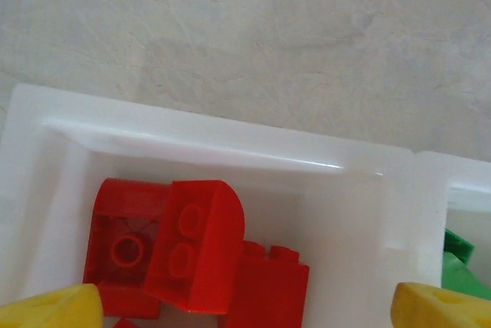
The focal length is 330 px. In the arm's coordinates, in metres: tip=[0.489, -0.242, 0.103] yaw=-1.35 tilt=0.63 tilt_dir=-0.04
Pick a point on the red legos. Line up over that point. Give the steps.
Red legos: at (194, 243)
Going straight down, the gripper lands at: (230, 283)
Offset right in the picture ≈ -0.014 m
Offset up in the picture ≈ 0.014 m
Picture right, in the arm's axes = (cos(yaw), sin(yaw)) = (cos(-1.35), sin(-1.35)) = (0.219, -0.976)
Picture up, in the arm's axes = (-sin(yaw), cos(yaw)) = (0.976, 0.219)
Move = offset right · picture right + offset up · picture up = -0.014 · (0.219, -0.976) + 0.014 · (0.976, 0.219) = (0.011, 0.017) m
Goal = tip + move = (0.489, -0.242) + (0.011, 0.017) = (0.500, -0.225) m
Distance to move = √(0.011² + 0.017²) = 0.02025 m
Lined up before moving (within 0.02 m)? 0.02025 ≥ 0.02, so no
